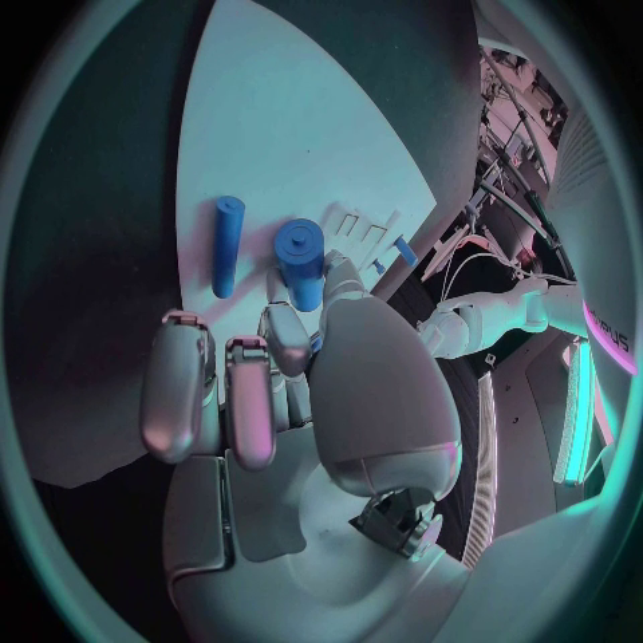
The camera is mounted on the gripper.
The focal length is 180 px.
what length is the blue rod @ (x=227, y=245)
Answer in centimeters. Along its longest axis, the blue rod @ (x=227, y=245) measures 4.8 cm.
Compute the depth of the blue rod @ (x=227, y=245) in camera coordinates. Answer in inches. The blue rod @ (x=227, y=245) has a depth from the camera of 3.1 in.
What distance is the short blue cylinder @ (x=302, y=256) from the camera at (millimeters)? In this image, the depth of the short blue cylinder @ (x=302, y=256) is roughly 110 mm.
